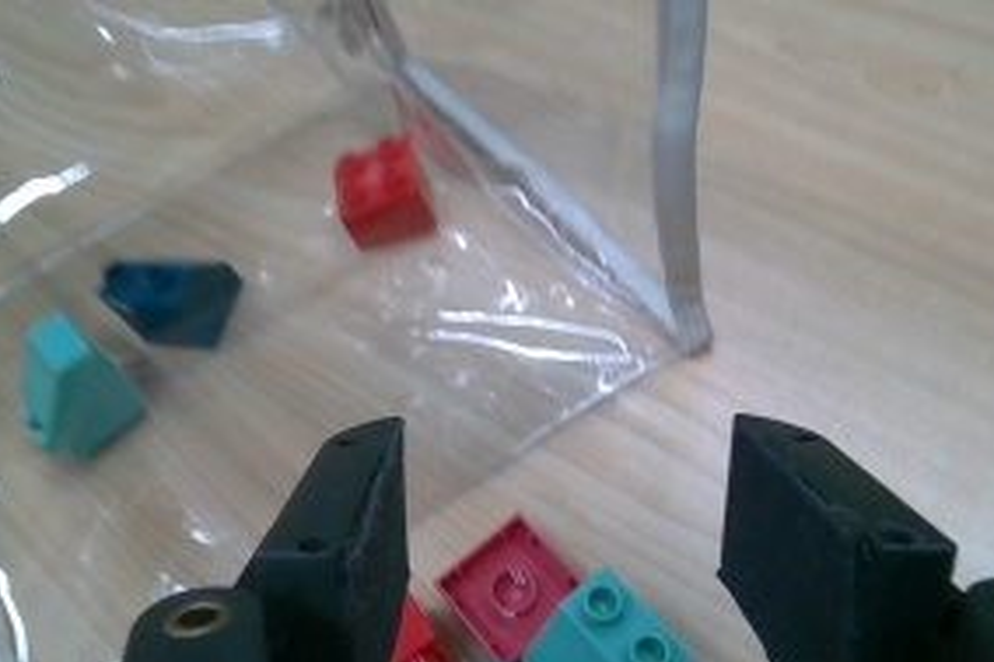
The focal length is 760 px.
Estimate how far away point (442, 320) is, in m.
0.27
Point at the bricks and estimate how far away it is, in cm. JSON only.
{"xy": [509, 590], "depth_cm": 21.3}
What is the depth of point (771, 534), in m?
0.09
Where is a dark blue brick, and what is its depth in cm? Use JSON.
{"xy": [173, 295], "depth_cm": 26.5}
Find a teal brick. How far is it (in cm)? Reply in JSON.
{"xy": [71, 390], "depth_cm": 24.7}
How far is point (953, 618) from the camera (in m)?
0.07
